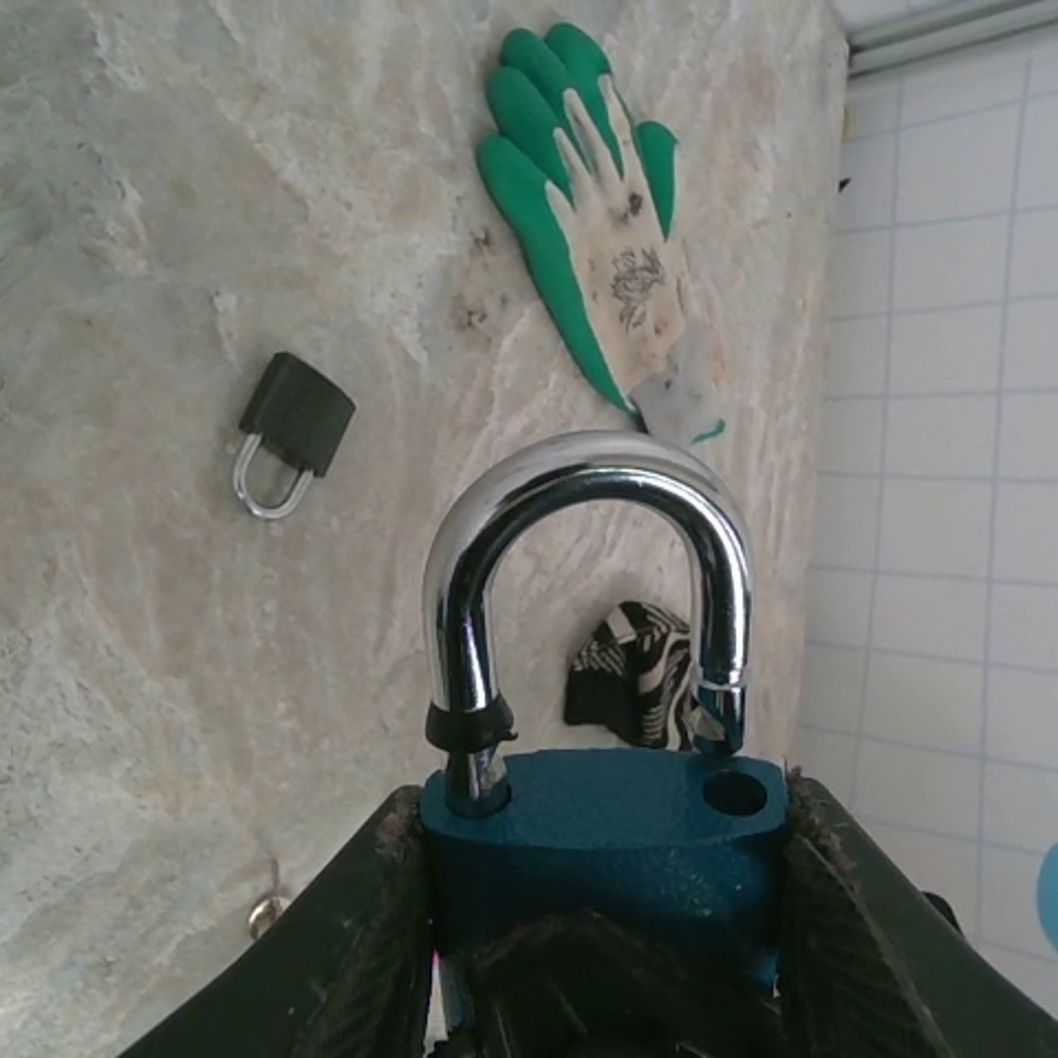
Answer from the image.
[INFO] the marble table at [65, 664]–the small black padlock at [298, 426] distance: 9.5 cm
[INFO] length of the small black padlock at [298, 426]: 5.0 cm
[INFO] the small black padlock at [298, 426] breadth: 3.1 cm
[INFO] the blue padlock at [602, 827] or the marble table farther away: the marble table
